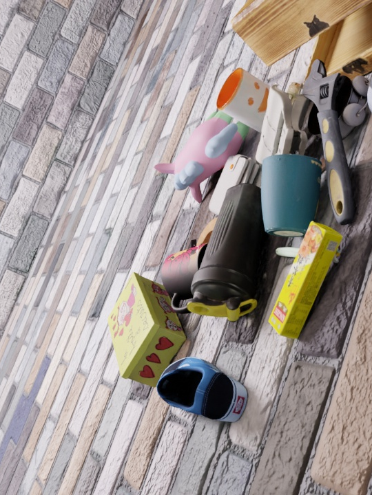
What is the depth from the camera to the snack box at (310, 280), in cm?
80.3
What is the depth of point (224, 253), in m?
0.925
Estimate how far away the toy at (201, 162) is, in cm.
123.2
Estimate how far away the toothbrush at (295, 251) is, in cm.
86.3
